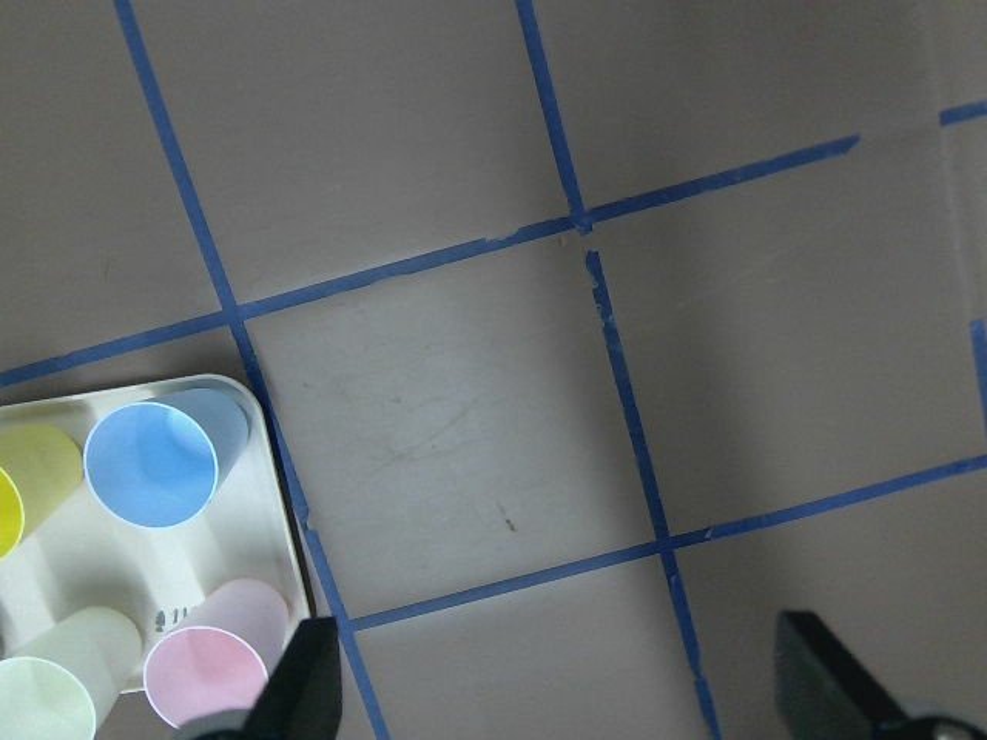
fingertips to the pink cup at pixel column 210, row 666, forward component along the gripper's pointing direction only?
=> Close to 30.1 cm.
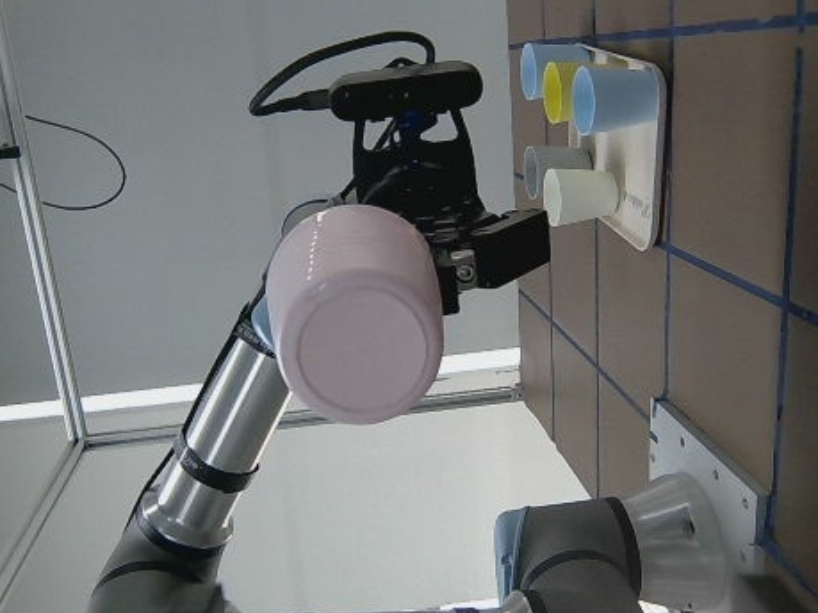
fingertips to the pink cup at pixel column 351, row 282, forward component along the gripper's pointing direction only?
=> Close to 16.9 cm.
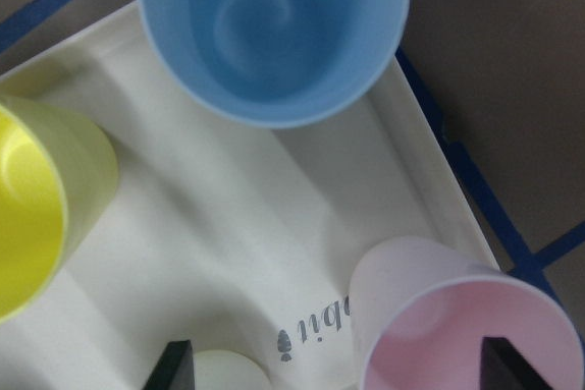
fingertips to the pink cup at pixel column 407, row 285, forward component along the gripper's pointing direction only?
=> Close to 1.1 cm.
